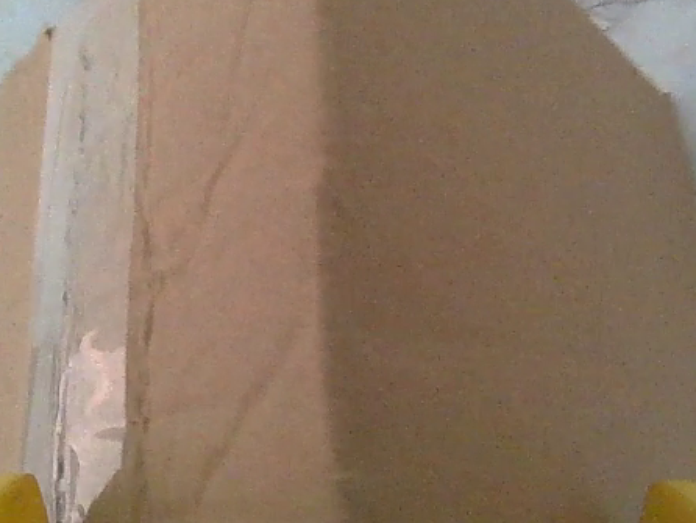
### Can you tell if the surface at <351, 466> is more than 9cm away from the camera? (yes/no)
No.

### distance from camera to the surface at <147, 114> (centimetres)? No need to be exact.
9cm.

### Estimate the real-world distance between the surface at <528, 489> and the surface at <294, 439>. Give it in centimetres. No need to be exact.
4cm.

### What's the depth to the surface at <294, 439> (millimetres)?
63mm.

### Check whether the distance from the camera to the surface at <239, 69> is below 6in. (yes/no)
Yes.

